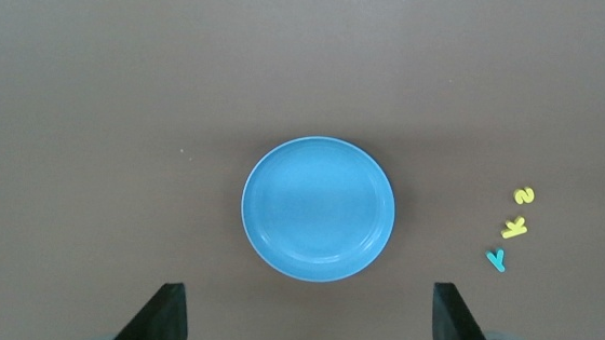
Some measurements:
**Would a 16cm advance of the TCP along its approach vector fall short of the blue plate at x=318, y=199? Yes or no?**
yes

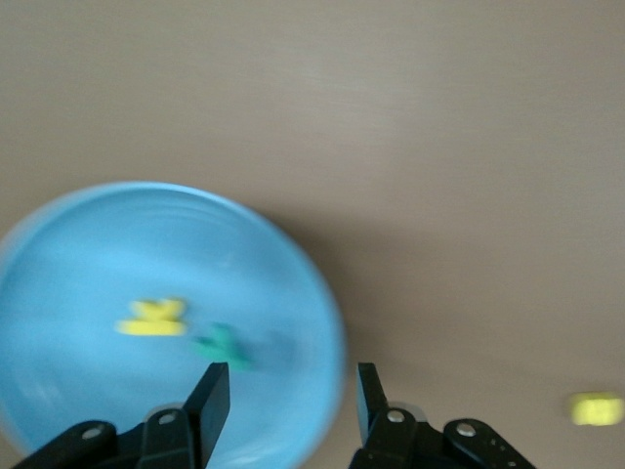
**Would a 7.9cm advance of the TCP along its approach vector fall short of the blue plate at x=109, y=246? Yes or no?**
no

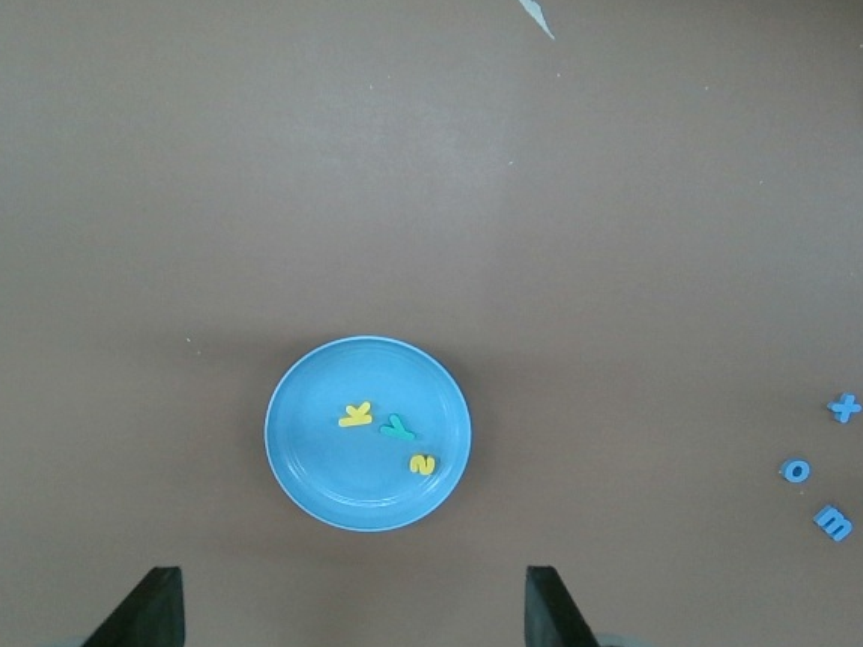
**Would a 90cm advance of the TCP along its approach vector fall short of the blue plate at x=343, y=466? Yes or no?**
no

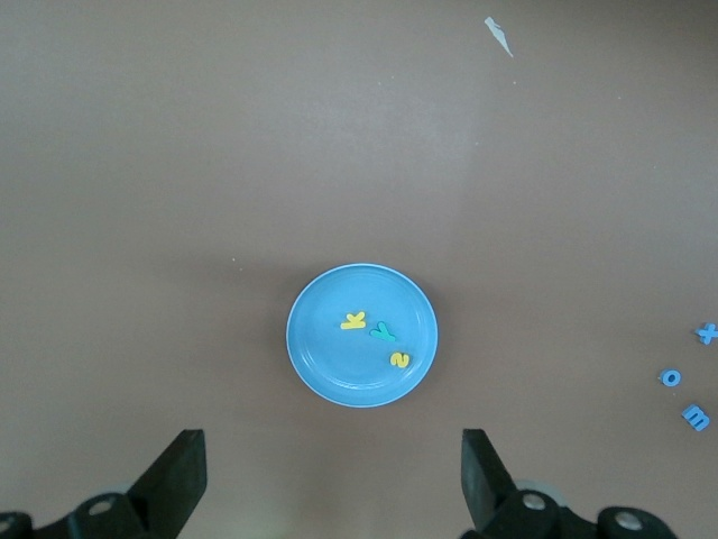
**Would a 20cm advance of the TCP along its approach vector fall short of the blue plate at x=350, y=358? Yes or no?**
yes

